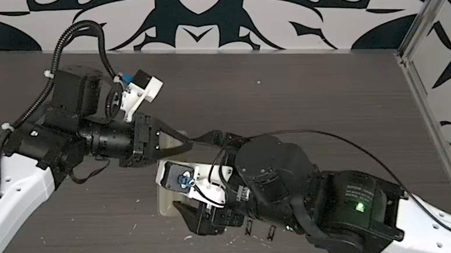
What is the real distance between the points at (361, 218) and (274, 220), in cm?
9.9
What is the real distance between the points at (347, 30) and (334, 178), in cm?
83.6
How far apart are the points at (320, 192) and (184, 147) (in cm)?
24.4
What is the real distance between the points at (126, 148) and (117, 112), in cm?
6.1
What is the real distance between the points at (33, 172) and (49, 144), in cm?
4.3
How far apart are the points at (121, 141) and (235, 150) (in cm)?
21.0
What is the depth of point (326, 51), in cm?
127.6
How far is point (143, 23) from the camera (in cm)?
120.2
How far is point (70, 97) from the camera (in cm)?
58.8
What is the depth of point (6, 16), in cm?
118.7
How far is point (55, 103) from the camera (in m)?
0.60
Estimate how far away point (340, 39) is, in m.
1.25
